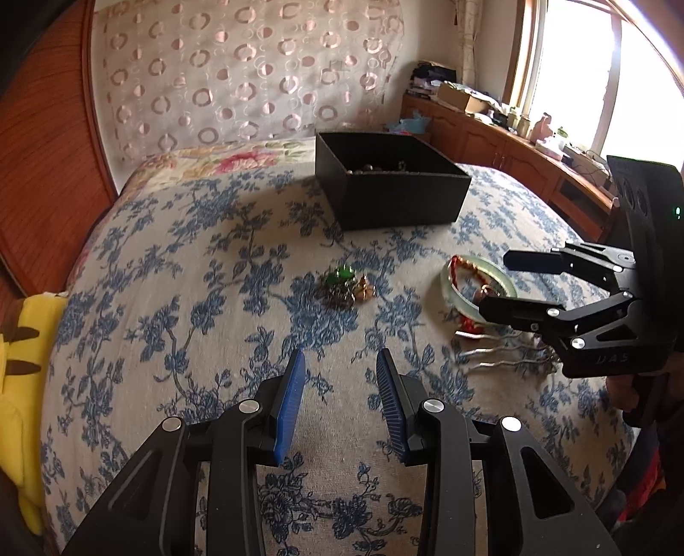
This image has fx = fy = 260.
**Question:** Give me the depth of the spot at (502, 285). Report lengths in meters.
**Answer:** Around 0.198m

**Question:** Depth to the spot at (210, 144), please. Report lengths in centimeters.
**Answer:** Around 160.0cm

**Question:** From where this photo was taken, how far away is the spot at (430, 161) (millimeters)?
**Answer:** Around 269mm

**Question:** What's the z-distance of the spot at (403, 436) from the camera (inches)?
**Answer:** Around 2.7in

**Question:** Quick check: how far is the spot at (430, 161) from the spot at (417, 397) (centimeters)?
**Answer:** Around 27.4cm

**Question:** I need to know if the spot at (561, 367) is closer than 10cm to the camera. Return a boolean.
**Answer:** False

